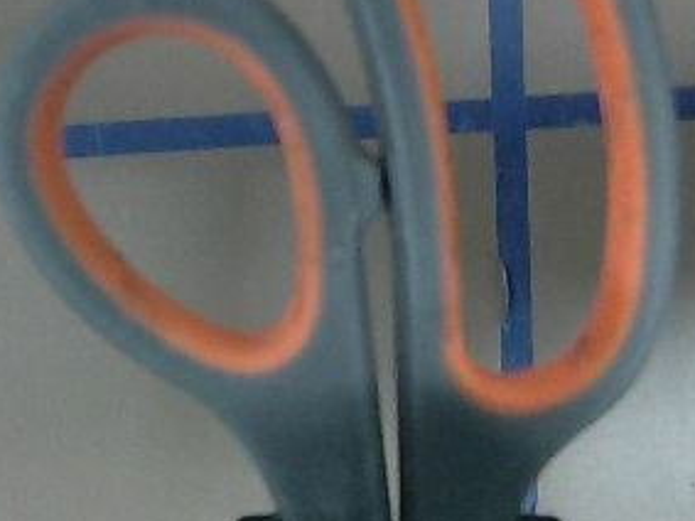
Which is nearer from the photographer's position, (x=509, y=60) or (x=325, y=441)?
(x=325, y=441)

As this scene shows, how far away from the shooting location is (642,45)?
162 mm

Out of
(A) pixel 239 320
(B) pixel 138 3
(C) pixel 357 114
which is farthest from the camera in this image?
(A) pixel 239 320

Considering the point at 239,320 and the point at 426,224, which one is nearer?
the point at 426,224

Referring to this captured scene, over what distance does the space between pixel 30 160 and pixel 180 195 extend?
8.12 inches

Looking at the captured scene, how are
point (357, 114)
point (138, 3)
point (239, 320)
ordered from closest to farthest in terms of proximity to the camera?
point (138, 3), point (357, 114), point (239, 320)

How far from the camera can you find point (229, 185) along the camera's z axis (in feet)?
1.121

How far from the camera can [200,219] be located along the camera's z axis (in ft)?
1.126

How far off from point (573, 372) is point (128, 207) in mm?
222

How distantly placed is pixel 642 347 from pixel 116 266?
6.7 cm

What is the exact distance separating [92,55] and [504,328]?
0.231m

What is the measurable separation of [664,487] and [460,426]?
0.794 feet

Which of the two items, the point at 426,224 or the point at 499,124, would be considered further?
the point at 499,124

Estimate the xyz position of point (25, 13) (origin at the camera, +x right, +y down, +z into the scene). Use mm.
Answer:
(-93, -71, 331)

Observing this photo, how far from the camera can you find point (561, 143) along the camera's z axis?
0.343m

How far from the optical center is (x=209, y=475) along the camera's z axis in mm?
355

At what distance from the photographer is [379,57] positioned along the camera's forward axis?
0.137 m

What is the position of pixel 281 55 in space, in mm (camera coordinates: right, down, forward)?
(-8, -24, 134)

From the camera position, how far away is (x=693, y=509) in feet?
1.184

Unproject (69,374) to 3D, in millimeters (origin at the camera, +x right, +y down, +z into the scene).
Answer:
(-85, 35, 349)

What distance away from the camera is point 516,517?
14.4 centimetres

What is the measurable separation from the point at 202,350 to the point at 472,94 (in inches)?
8.60

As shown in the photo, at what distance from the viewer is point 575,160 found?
1.128ft
